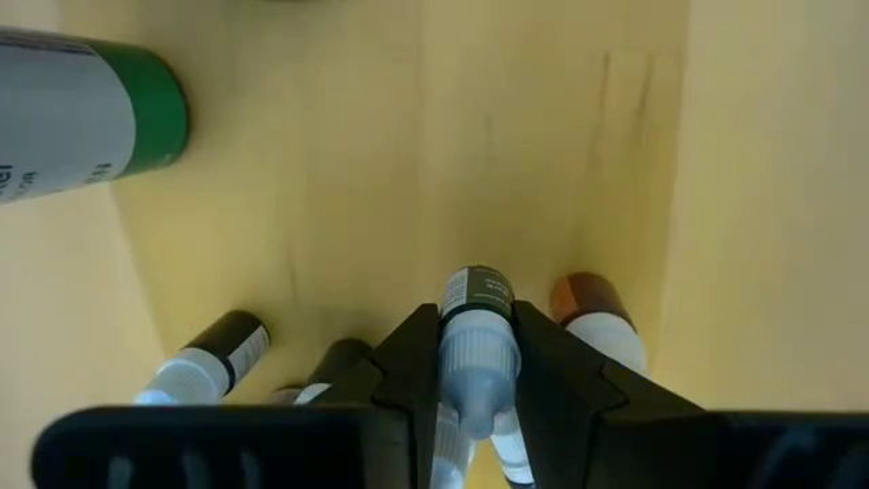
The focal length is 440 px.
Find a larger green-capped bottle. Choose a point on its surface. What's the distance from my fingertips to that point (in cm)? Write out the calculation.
Where the fingertips would meet: at (478, 325), depth: about 11.0 cm
Larger green-capped bottle: at (94, 101), depth: about 9.6 cm
Forward = object depth - fingertip depth = 9.6 - 11.0 = -1.4 cm
Right of the fingertips: about -8.6 cm
Down from the fingertips: about -5.2 cm
Distance = sqrt(forward^2 + right^2 + down^2) = sqrt((-1.4)^2 + (-8.6)^2 + (-5.2)^2) = 10.1 cm
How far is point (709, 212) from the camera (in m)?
0.11
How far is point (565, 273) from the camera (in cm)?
12.4
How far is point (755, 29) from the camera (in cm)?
9.8
